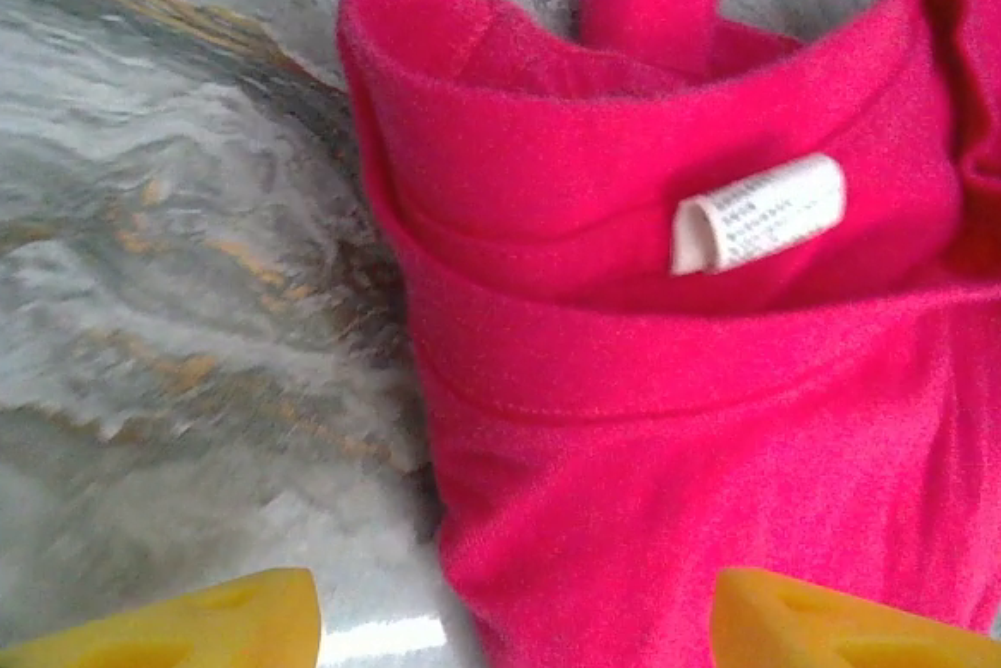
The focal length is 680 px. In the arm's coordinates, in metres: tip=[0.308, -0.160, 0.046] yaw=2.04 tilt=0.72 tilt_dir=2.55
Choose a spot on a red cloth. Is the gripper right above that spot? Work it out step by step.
Red cloth: at (818, 412)
Going straight down, the gripper lands at: (402, 534)
Offset right in the picture ≈ 0.079 m
Offset up in the picture ≈ 0.016 m
Picture right, in the arm's axes = (cos(yaw), sin(yaw)) = (cos(2.04), sin(2.04)) = (-0.452, 0.892)
Picture up, in the arm's axes = (-sin(yaw), cos(yaw)) = (-0.892, -0.452)
Move = offset right × picture right + offset up × picture up = 0.079 × (-0.452, 0.892) + 0.016 × (-0.892, -0.452) = (-0.050, 0.063) m
Goal = tip + move = (0.308, -0.160) + (-0.050, 0.063) = (0.258, -0.097) m
Length of the move = √((-0.050)² + 0.063²) = 0.080 m
Lined up (within 0.02 m)? 0.080 ≥ 0.02, so no
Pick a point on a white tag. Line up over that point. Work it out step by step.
White tag: at (754, 218)
Going straight down, the gripper lands at: (402, 534)
Offset right in the picture ≈ 0.044 m
Offset up in the picture ≈ 0.054 m
Picture right, in the arm's axes = (cos(yaw), sin(yaw)) = (cos(2.04), sin(2.04)) = (-0.452, 0.892)
Picture up, in the arm's axes = (-sin(yaw), cos(yaw)) = (-0.892, -0.452)
Move = offset right × picture right + offset up × picture up = 0.044 × (-0.452, 0.892) + 0.054 × (-0.892, -0.452) = (-0.068, 0.015) m
Goal = tip + move = (0.308, -0.160) + (-0.068, 0.015) = (0.240, -0.145) m
Length of the move = √((-0.068)² + 0.015²) = 0.070 m
Lined up to begin with (within 0.02 m)? 0.070 ≥ 0.02, so no
